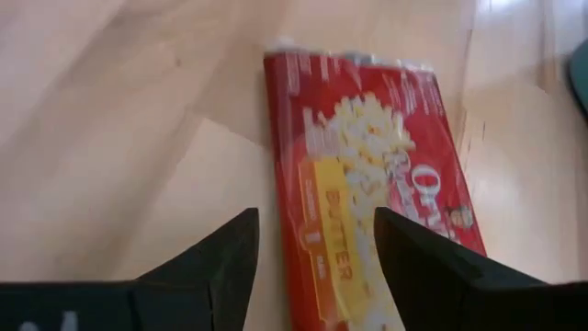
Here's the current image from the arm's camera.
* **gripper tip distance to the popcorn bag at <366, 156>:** 1.5in.
